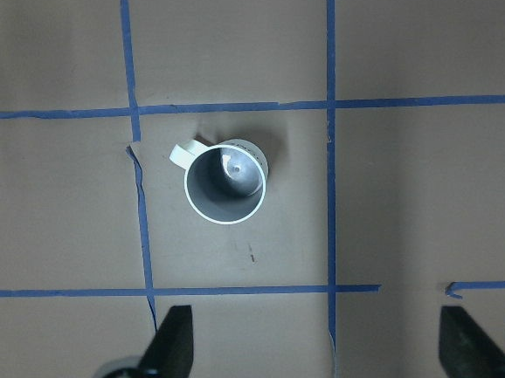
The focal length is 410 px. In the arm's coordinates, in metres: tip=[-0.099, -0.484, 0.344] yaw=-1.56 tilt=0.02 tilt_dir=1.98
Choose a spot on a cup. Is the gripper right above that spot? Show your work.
Cup: at (225, 184)
Spot straight below the gripper: (298, 182)
Offset right in the picture: about -0.093 m
Offset up in the picture: about -0.001 m
Picture right, in the arm's axes = (cos(yaw), sin(yaw)) = (cos(-1.56), sin(-1.56)) = (0.011, -1.000)
Picture up, in the arm's axes = (-sin(yaw), cos(yaw)) = (1.000, 0.011)
Move = offset right * picture right + offset up * picture up = -0.093 * (0.011, -1.000) + (-0.001) * (1.000, 0.011) = (-0.002, 0.093) m
New position = tip + move = (-0.099, -0.484) + (-0.002, 0.093) = (-0.101, -0.391) m
Distance to move = sqrt((-0.002)^2 + 0.093^2) = 0.093 m
Lined up (within 0.02 m)? 0.093 >= 0.02, so no
